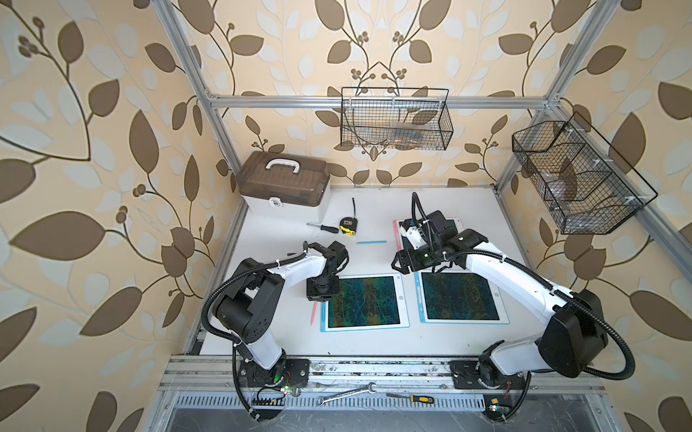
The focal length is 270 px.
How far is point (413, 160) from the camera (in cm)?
114.9
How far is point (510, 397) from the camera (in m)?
0.727
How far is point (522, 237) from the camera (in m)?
1.112
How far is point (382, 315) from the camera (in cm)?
86.4
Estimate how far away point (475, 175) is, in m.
1.214
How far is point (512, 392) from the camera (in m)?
0.736
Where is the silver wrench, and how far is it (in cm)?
(348, 395), 72.2 cm
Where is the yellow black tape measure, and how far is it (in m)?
(348, 226), 1.054 m
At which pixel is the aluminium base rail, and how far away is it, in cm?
(332, 384), 74.5 cm
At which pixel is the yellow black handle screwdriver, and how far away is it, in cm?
(413, 398), 71.2 cm
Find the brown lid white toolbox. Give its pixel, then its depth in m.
(296, 188), 0.945 m
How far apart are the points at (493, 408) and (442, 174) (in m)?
0.868
